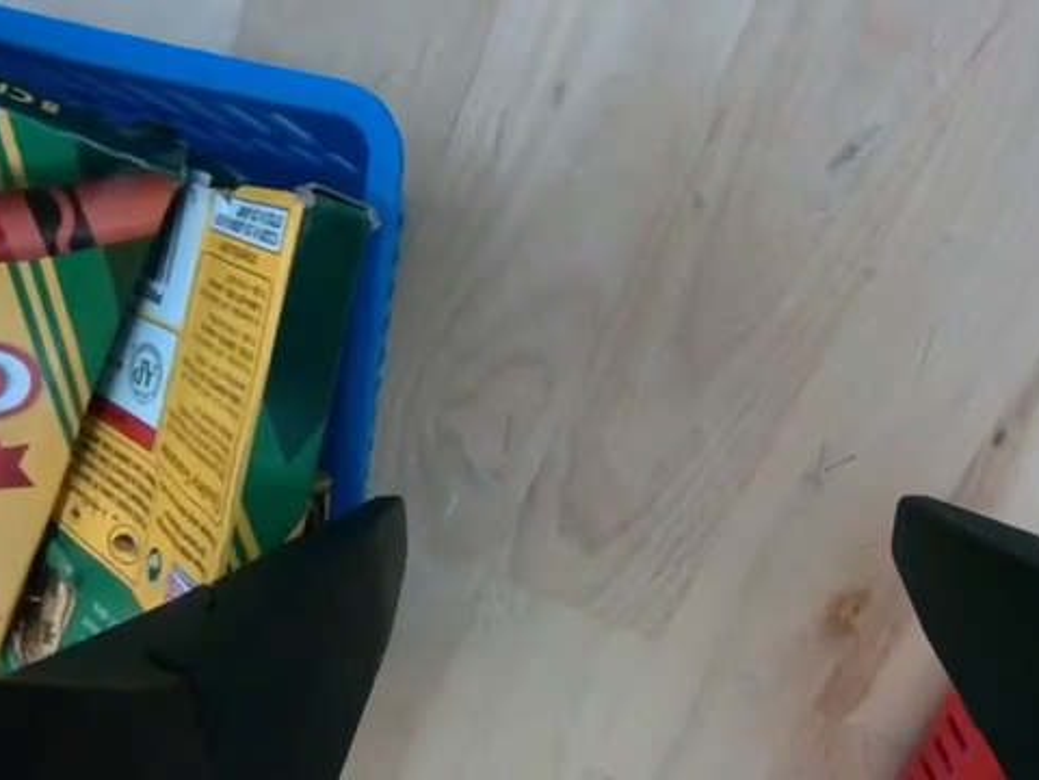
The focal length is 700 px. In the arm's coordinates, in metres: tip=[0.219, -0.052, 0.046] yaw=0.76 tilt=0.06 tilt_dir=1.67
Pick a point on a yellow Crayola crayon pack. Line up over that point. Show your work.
Yellow Crayola crayon pack: at (3, 326)
Going straight down, the gripper lands at: (622, 407)
Error right in the image ≈ -0.089 m
Error up in the image ≈ 0.032 m
Image right, in the arm's axes = (cos(yaw), sin(yaw)) = (cos(0.76), sin(0.76)) = (0.725, 0.689)
Image up, in the arm's axes = (-sin(yaw), cos(yaw)) = (-0.689, 0.725)
Move = error right * image right + error up * image up = -0.089 * (0.725, 0.689) + 0.032 * (-0.689, 0.725) = (-0.087, -0.038) m
New position = tip + move = (0.219, -0.052) + (-0.087, -0.038) = (0.132, -0.090) m
Length of the move = sqrt((-0.087)^2 + (-0.038)^2) = 0.095 m
Lined up before the move (within 0.02 m)? 0.095 >= 0.02, so no
